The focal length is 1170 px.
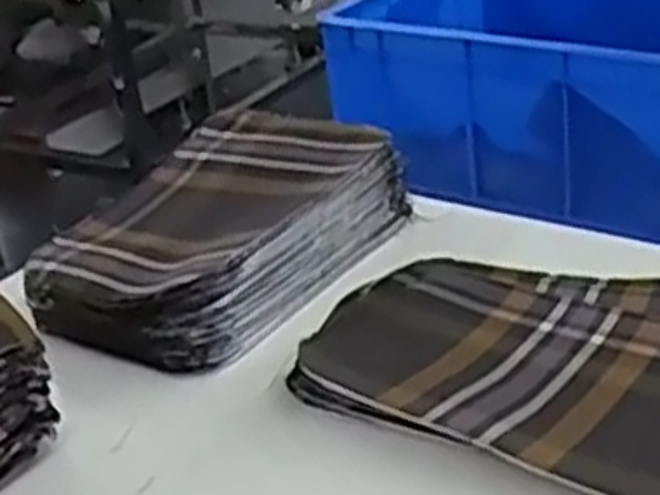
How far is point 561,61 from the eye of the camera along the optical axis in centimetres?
117.6

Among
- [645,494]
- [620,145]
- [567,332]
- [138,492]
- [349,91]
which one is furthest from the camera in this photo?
[349,91]

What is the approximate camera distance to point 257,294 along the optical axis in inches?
22.85

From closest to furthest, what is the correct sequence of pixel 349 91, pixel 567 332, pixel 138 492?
1. pixel 138 492
2. pixel 567 332
3. pixel 349 91

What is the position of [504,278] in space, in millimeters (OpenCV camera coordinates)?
(90, 16, 601)

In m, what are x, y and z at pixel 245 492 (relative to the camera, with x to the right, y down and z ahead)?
(-0.035, 0.103, 0.491)

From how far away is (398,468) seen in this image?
1.609 ft

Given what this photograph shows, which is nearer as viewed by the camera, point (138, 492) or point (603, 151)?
point (138, 492)

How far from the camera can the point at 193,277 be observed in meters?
0.557

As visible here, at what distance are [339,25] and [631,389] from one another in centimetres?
88.9

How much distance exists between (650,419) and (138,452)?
8.83 inches

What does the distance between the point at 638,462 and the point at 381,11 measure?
3.391 ft

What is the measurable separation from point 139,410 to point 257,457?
7.4cm

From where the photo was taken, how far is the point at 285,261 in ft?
1.959

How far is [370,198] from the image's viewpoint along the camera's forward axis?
0.658 meters

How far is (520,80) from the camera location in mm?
1214

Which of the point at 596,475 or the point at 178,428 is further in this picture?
the point at 178,428

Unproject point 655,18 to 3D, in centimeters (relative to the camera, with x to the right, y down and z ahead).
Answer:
(42.4, -29.8, 151.4)

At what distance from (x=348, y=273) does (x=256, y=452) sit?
6.07 inches

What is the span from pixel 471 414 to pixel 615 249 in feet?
0.676

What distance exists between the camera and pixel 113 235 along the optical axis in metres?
0.659

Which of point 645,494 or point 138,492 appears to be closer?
point 645,494

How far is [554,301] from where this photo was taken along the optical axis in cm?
57.8
